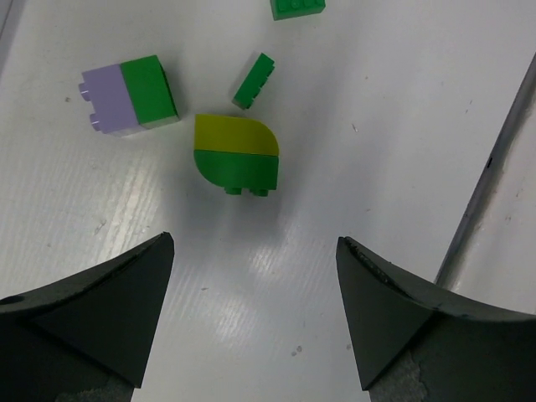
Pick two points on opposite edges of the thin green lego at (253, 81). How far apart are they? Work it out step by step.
Real size ≈ 3.3 cm
Edge pixels: (238, 106), (269, 57)
Size in pixels = sqrt((269 - 238)^2 + (106 - 57)^2) = 58 px
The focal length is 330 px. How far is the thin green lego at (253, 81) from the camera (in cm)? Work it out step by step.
Depth = focal length * real size / size in pixels = 330 * 3.3 / 58 = 18.8 cm
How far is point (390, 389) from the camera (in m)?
0.087
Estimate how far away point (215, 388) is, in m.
0.232
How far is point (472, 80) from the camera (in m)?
0.235
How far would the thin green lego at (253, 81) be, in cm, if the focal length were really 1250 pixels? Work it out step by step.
Depth = focal length * real size / size in pixels = 1250 * 3.3 / 58 = 71.1 cm
